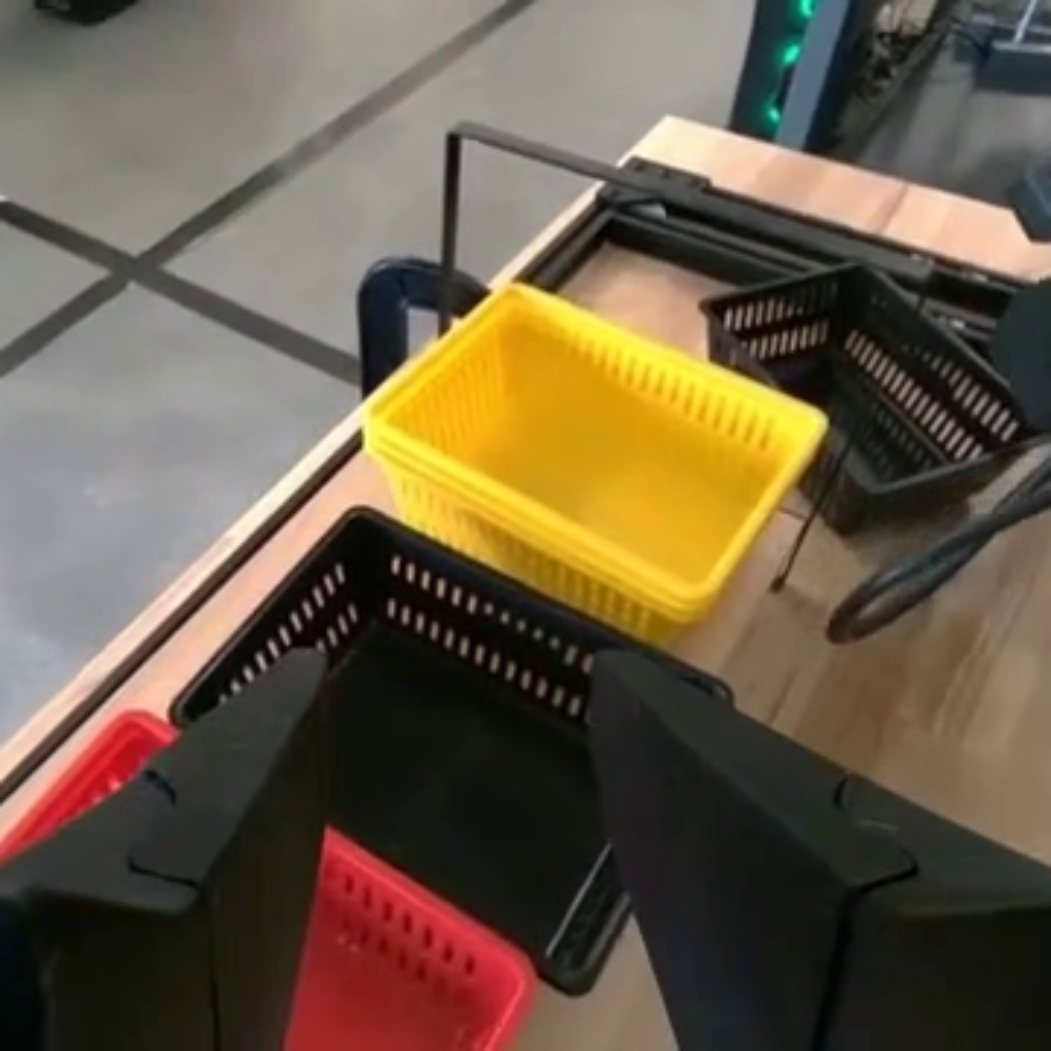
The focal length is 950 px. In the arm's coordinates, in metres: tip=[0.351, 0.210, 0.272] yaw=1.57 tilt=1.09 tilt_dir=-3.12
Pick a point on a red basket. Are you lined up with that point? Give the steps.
Red basket: at (416, 979)
Spot straight below the gripper: below the image
Offset right in the image: about -0.016 m
Offset up in the image: about 0.043 m
Image right, in the arm's axes = (cos(yaw), sin(yaw)) = (cos(1.57), sin(1.57)) = (0.001, 1.000)
Image up, in the arm's axes = (-sin(yaw), cos(yaw)) = (-1.000, 0.001)
Move = offset right * image right + offset up * image up = -0.016 * (0.001, 1.000) + 0.043 * (-1.000, 0.001) = (-0.043, -0.016) m
Target = tip + move = (0.351, 0.210) + (-0.043, -0.016) = (0.308, 0.194) m
Length of the move = sqrt((-0.043)^2 + (-0.016)^2) = 0.046 m
Lined up (within 0.02 m)? 0.046 >= 0.02, so no
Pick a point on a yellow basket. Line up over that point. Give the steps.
Yellow basket: at (591, 456)
Spot straight below the gripper: below the image
Offset right in the image: about 0.074 m
Offset up in the image: about 0.274 m
Image right, in the arm's axes = (cos(yaw), sin(yaw)) = (cos(1.57), sin(1.57)) = (0.001, 1.000)
Image up, in the arm's axes = (-sin(yaw), cos(yaw)) = (-1.000, 0.001)
Move = offset right * image right + offset up * image up = 0.074 * (0.001, 1.000) + 0.274 * (-1.000, 0.001) = (-0.274, 0.074) m
Target = tip + move = (0.351, 0.210) + (-0.274, 0.074) = (0.077, 0.284) m
Length of the move = sqrt((-0.274)^2 + 0.074^2) = 0.284 m
Lined up before the move (within 0.02 m)? 0.284 >= 0.02, so no
